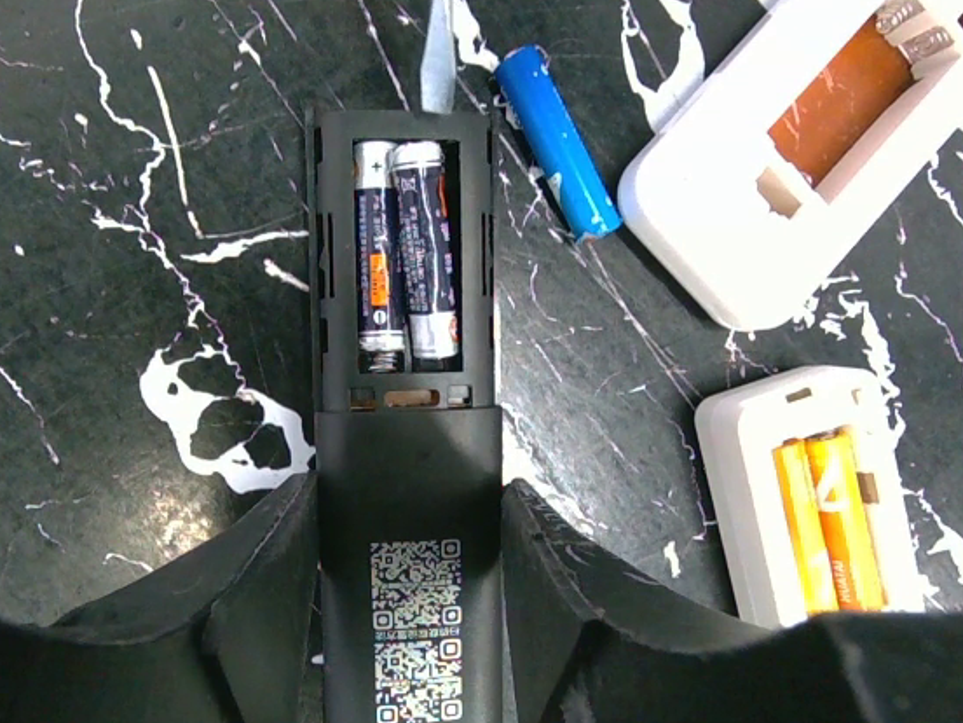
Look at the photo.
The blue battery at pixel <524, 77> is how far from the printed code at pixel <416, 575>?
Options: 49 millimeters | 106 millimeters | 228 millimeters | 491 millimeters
106 millimeters
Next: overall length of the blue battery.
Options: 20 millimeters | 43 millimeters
43 millimeters
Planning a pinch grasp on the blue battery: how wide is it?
10 millimeters
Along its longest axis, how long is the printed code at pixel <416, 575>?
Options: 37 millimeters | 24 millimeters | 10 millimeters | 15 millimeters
37 millimeters
